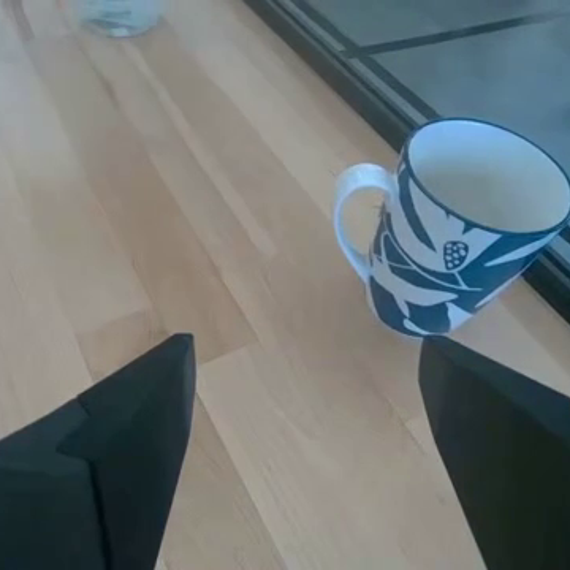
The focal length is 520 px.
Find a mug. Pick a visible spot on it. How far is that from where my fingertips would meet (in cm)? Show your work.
Where the fingertips would meet: at (308, 372), depth ≈ 10.9 cm
Mug: at (477, 206), depth ≈ 29.9 cm
Forward = object depth − fingertip depth = 29.9 − 10.9 = 19.0 cm
Right of the fingertips ≈ 11.7 cm
Down from the fingertips ≈ -6.4 cm
Total distance = √(forward² + right² + down²) = √(19.0² + 11.7² + (-6.4)²) = 23.2 cm
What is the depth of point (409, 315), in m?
0.30
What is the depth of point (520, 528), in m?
0.07
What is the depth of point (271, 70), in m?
0.49
